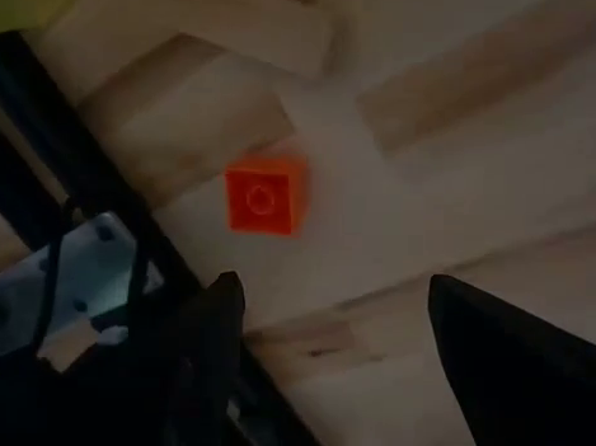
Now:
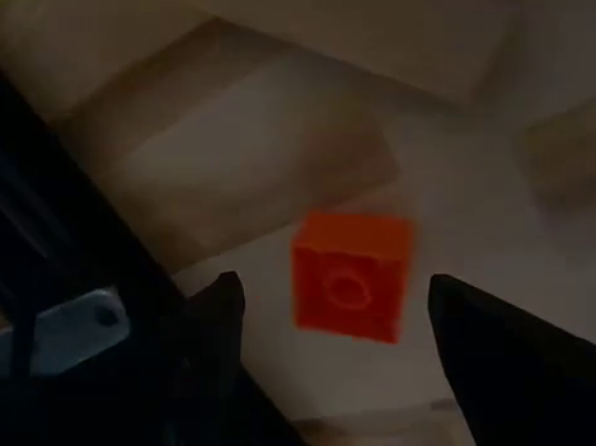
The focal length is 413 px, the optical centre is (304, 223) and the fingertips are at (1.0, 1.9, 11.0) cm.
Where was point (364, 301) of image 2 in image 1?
[271, 208]
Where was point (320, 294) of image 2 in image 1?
[245, 205]
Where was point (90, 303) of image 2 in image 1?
[96, 224]
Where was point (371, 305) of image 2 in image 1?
[276, 210]
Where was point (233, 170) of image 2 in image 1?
[190, 132]
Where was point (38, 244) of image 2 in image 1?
[62, 185]
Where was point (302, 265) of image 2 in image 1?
[232, 185]
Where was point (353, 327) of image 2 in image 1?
[265, 226]
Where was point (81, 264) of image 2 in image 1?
[92, 197]
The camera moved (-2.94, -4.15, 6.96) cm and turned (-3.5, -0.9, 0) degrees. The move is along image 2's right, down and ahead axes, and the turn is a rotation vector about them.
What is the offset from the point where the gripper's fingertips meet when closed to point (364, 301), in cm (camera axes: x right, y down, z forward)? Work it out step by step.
Same point in image 1: (271, 208)
Lens distortion: small
Without the rotation = (271, 208) rotated by (3.5, 0.9, 0) degrees = (277, 183)
Shift in y = 183 - 301 = -118 px
Pixels from centre = 183 - 223 = -40 px
Depth = (focal length * move down - pixels from centre * move ahead) / shift = (413 * (-4.15) - (-40) * 6.96) / (-118) = (-1713.95 - (-278.4)) / (-118) = -1435.55 / (-118) = 12.2 cm
Right of the camera = (x - centre x) * depth / focal length = (364 - 304) * 12.2 / 413 = 1.8 cm
Down from the camera = (y - centre y) * depth / focal length = (301 - 223) * 12.2 / 413 = 2.3 cm
Offset = (right, down, depth) - fingertips = (1.8, 2.3, 12.2) - (1.0, 1.9, 11.0) = (0.8, 0.4, 1.2) cm
Is that point where the fingertips would close? maybe
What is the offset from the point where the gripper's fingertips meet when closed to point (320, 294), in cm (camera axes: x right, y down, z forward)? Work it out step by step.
Same point in image 1: (245, 205)
Lens distortion: small
Without the rotation = (245, 205) rotated by (3.5, 0.9, 0) degrees = (251, 180)
Shift in y = 180 - 294 = -114 px
Pixels from centre = 180 - 223 = -43 px
Depth = (focal length * move down - pixels from centre * move ahead) / shift = (413 * (-4.15) - (-43) * 6.96) / (-114) = (-1713.95 - (-299.28)) / (-114) = -1414.67 / (-114) = 12.4 cm
Right of the camera = (x - centre x) * depth / focal length = (320 - 304) * 12.4 / 413 = 0.5 cm
Down from the camera = (y - centre y) * depth / focal length = (294 - 223) * 12.4 / 413 = 2.1 cm
Offset = (right, down, depth) - fingertips = (0.5, 2.1, 12.4) - (1.0, 1.9, 11.0) = (-0.5, 0.2, 1.4) cm
Is that point where the fingertips would close? maybe
